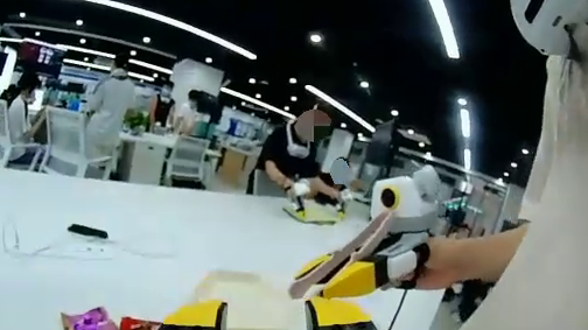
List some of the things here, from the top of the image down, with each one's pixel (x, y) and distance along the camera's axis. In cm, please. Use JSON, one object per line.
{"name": "black monitor", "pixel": [79, 89], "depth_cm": 447.9}
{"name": "green potted plant", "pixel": [135, 121], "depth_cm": 287.1}
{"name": "black monitor", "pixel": [378, 149], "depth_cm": 183.8}
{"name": "white office chair", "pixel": [65, 153], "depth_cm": 140.6}
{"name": "white office chair", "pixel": [186, 162], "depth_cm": 305.9}

